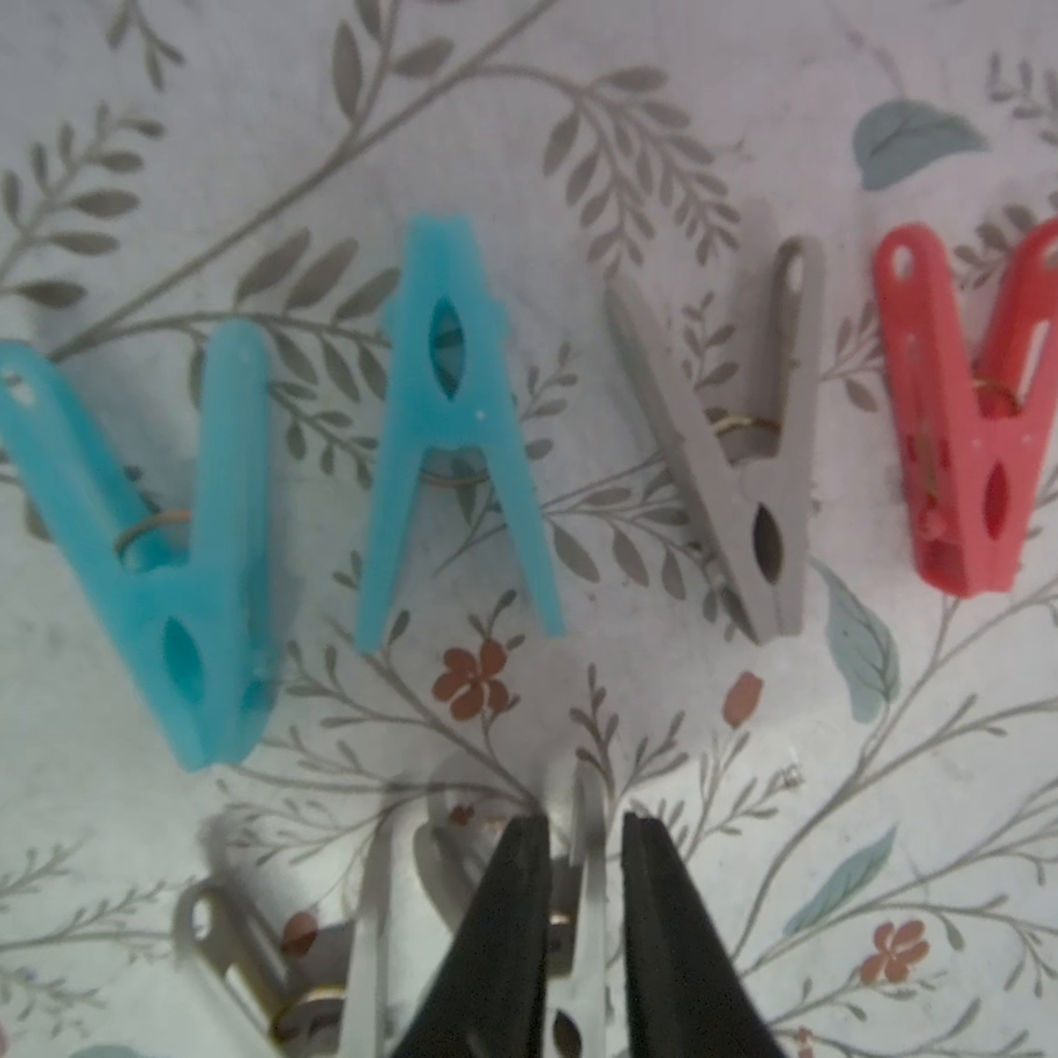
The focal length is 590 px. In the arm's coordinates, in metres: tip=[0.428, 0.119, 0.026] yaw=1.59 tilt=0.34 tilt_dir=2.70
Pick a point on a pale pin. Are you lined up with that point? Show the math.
Pale pin: pixel (588, 878)
Where the gripper would land: (577, 809)
Error right in the picture ≈ 0.001 m
Error up in the picture ≈ -0.009 m
Picture right, in the arm's axes = (cos(yaw), sin(yaw)) = (cos(1.59), sin(1.59)) = (-0.019, 1.000)
Picture up, in the arm's axes = (-sin(yaw), cos(yaw)) = (-1.000, -0.019)
Move = error right × picture right + error up × picture up = 0.001 × (-0.019, 1.000) + (-0.009) × (-1.000, -0.019) = (0.009, 0.001) m
Goal = tip + move = (0.428, 0.119) + (0.009, 0.001) = (0.437, 0.120) m
Distance to move = √(0.009² + 0.001²) = 0.009 m
Lined up (within 0.02 m)? 0.009 < 0.02, so yes
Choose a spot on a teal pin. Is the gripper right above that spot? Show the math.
Teal pin: pixel (175, 551)
Where the gripper would land: (577, 809)
Error right in the picture ≈ -0.058 m
Error up in the picture ≈ 0.047 m
Picture right, in the arm's axes = (cos(yaw), sin(yaw)) = (cos(1.59), sin(1.59)) = (-0.019, 1.000)
Picture up, in the arm's axes = (-sin(yaw), cos(yaw)) = (-1.000, -0.019)
Move = error right × picture right + error up × picture up = -0.058 × (-0.019, 1.000) + 0.047 × (-1.000, -0.019) = (-0.046, -0.059) m
Goal = tip + move = (0.428, 0.119) + (-0.046, -0.059) = (0.382, 0.060) m
Distance to move = √((-0.046)² + (-0.059)²) = 0.075 m
Lined up (within 0.02 m)? 0.075 ≥ 0.02, so no
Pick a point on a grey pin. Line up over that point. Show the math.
Grey pin: pixel (757, 495)
Where the gripper would land: (577, 809)
Error right in the picture ≈ 0.025 m
Error up in the picture ≈ 0.055 m
Picture right, in the arm's axes = (cos(yaw), sin(yaw)) = (cos(1.59), sin(1.59)) = (-0.019, 1.000)
Picture up, in the arm's axes = (-sin(yaw), cos(yaw)) = (-1.000, -0.019)
Move = error right × picture right + error up × picture up = 0.025 × (-0.019, 1.000) + 0.055 × (-1.000, -0.019) = (-0.055, 0.024) m
Goal = tip + move = (0.428, 0.119) + (-0.055, 0.024) = (0.373, 0.143) m
Distance to move = √((-0.055)² + 0.024²) = 0.060 m
Lined up to begin with (within 0.02 m)? 0.060 ≥ 0.02, so no
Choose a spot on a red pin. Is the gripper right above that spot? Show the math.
Red pin: pixel (980, 411)
Where the gripper would land: (577, 809)
Error right in the picture ≈ 0.065 m
Error up in the picture ≈ 0.066 m
Picture right, in the arm's axes = (cos(yaw), sin(yaw)) = (cos(1.59), sin(1.59)) = (-0.019, 1.000)
Picture up, in the arm's axes = (-sin(yaw), cos(yaw)) = (-1.000, -0.019)
Move = error right × picture right + error up × picture up = 0.065 × (-0.019, 1.000) + 0.066 × (-1.000, -0.019) = (-0.067, 0.064) m
Goal = tip + move = (0.428, 0.119) + (-0.067, 0.064) = (0.361, 0.183) m
Distance to move = √((-0.067)² + 0.064²) = 0.093 m
Lined up (within 0.02 m)? 0.093 ≥ 0.02, so no
